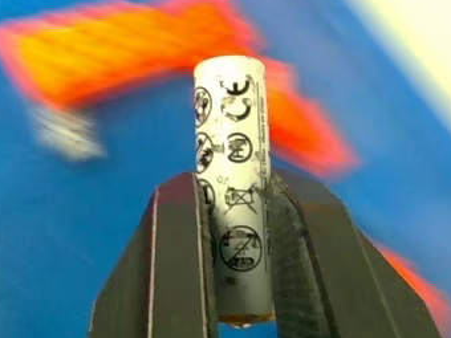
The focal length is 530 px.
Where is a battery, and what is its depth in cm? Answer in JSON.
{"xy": [231, 187], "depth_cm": 9.4}
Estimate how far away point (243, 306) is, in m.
0.088
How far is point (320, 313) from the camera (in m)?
0.062
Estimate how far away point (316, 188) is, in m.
0.082
